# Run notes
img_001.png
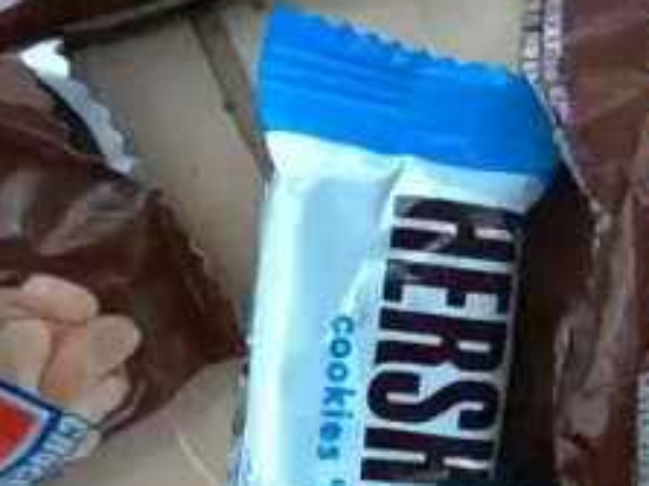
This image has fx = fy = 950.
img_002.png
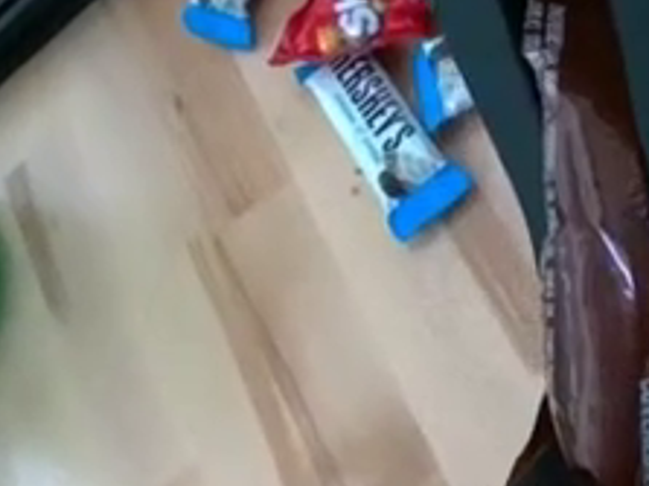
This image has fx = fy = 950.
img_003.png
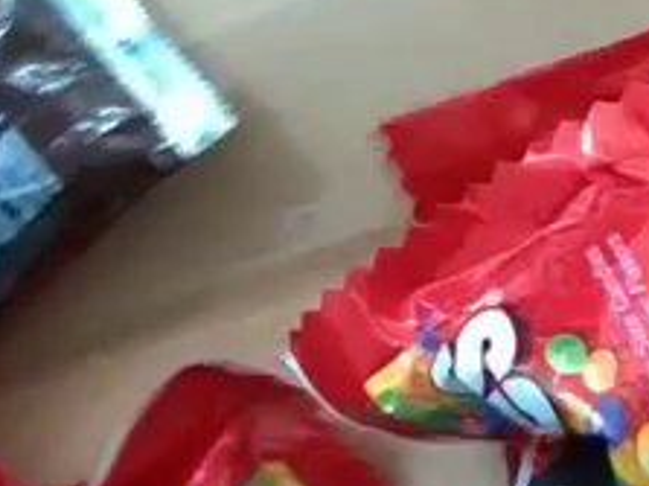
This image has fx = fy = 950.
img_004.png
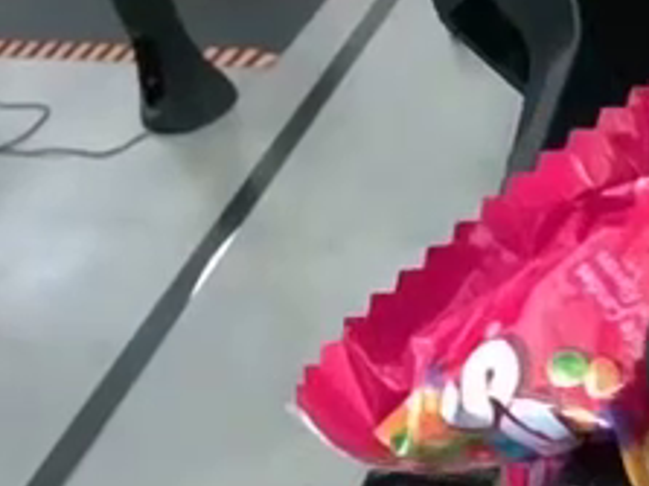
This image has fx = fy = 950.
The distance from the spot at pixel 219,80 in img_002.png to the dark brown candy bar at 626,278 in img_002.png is 362 mm.
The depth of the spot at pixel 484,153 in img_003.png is 119 mm.
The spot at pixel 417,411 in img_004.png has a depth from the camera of 106 mm.
